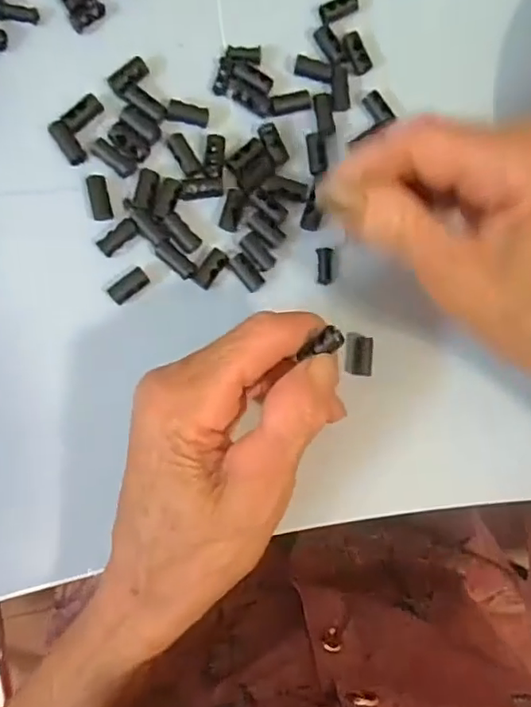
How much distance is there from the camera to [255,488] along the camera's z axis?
0.640 feet

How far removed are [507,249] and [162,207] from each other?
14.8 cm

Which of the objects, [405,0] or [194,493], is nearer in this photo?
[194,493]

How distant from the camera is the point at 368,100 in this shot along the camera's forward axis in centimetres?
28.4

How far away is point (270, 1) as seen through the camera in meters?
0.289

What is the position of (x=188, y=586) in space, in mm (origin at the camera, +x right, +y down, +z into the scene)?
(-26, 79, 199)

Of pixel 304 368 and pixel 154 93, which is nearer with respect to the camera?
pixel 304 368

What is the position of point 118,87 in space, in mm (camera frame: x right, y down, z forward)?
(-64, -116, 269)

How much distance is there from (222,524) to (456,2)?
0.279m

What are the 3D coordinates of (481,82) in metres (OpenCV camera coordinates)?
(0.108, -0.135, 0.296)

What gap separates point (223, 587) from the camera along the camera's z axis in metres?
0.201

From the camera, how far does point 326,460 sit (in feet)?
0.896

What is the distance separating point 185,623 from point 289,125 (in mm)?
217

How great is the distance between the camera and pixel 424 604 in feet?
1.260

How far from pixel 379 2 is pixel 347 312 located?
0.155 meters

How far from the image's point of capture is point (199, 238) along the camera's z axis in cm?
27.1

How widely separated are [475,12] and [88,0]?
0.612 ft

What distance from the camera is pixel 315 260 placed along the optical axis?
276 mm

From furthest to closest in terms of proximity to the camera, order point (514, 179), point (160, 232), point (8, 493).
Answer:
point (8, 493) > point (160, 232) > point (514, 179)

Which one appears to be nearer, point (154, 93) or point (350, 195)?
point (350, 195)

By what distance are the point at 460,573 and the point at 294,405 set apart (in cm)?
29.7

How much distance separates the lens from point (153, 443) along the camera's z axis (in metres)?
0.197

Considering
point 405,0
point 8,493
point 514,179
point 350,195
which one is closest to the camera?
point 514,179
